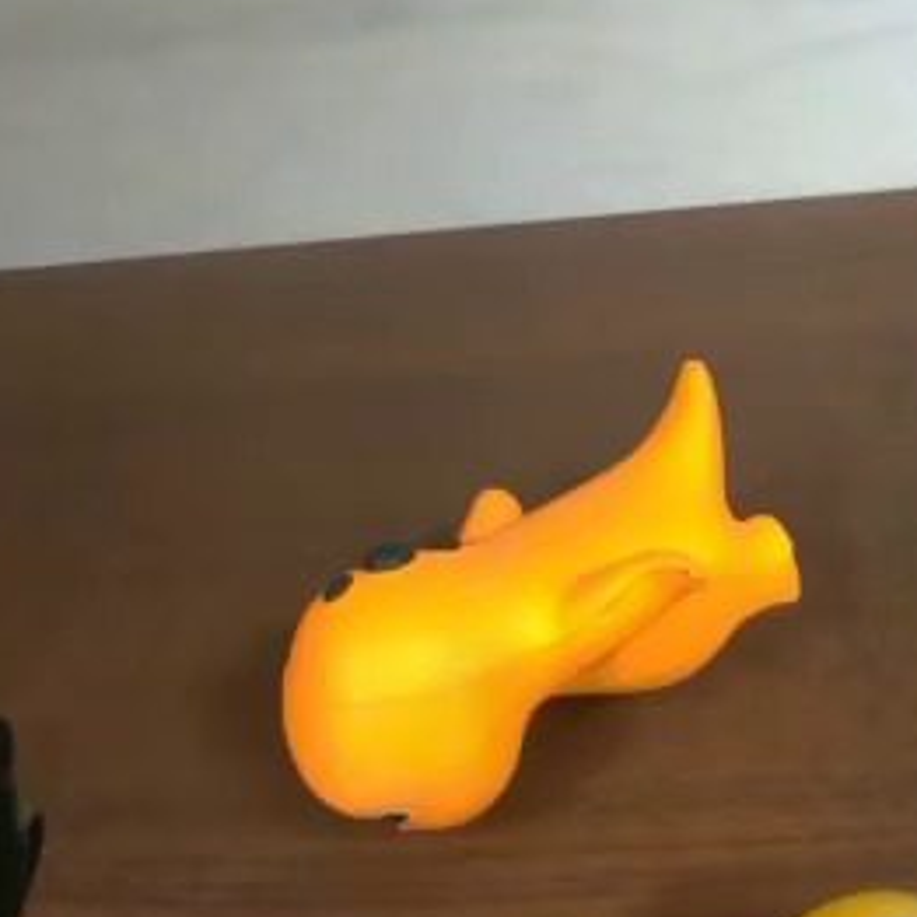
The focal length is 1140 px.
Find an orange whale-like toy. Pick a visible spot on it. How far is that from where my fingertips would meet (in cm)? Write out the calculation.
Where the fingertips would meet: pixel (572, 769), depth: about 9.5 cm
Orange whale-like toy: pixel (589, 593), depth: about 28.2 cm
Forward = object depth - fingertip depth = 28.2 - 9.5 = 18.7 cm
Right of the fingertips: about 0.2 cm
Down from the fingertips: about 2.2 cm
Total distance = sqrt(forward^2 + right^2 + down^2) = sqrt(18.7^2 + 0.2^2 + 2.2^2) = 18.8 cm
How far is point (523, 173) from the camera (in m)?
0.624
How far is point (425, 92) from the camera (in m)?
0.605
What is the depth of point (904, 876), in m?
0.267
